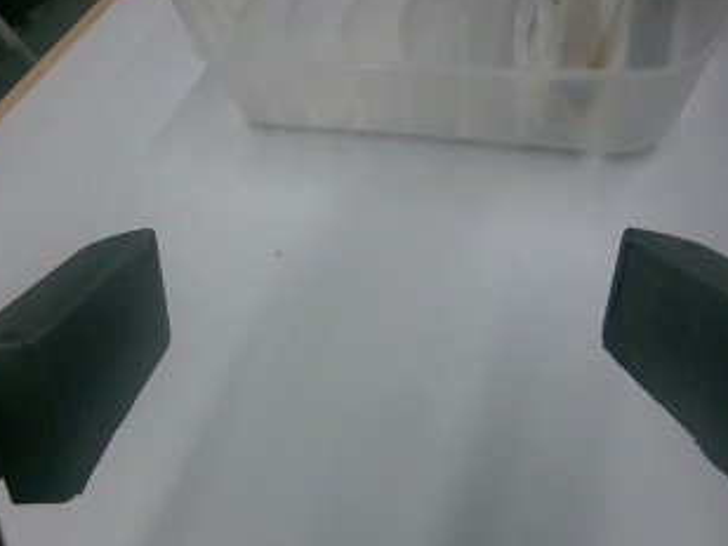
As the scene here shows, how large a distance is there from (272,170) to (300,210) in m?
0.035

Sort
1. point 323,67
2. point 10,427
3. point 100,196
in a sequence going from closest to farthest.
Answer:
point 10,427 < point 323,67 < point 100,196

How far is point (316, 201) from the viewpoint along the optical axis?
0.246 metres

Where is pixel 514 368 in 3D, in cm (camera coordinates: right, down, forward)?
(5.4, 3.4, 18.4)

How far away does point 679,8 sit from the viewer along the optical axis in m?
0.255

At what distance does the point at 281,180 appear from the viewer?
0.259 m

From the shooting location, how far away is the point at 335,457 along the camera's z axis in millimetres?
181

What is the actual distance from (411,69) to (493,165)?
58mm

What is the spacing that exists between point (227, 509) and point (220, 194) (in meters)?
0.153

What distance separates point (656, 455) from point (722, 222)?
9.6cm

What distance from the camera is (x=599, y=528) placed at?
152 millimetres

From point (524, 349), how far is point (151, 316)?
0.137 meters

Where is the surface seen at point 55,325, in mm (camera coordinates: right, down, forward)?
(-40, 7, 65)

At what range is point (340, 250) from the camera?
228mm

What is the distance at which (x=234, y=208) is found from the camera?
0.256m

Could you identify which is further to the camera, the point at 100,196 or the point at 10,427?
the point at 100,196

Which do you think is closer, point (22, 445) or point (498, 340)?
point (22, 445)

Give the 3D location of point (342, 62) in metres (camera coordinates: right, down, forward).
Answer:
(-0.009, -0.092, 0.222)

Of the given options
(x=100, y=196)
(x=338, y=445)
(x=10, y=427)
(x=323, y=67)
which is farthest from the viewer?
(x=100, y=196)

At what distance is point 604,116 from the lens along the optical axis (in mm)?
202

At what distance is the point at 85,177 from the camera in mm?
299

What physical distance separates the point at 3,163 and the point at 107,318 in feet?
1.088
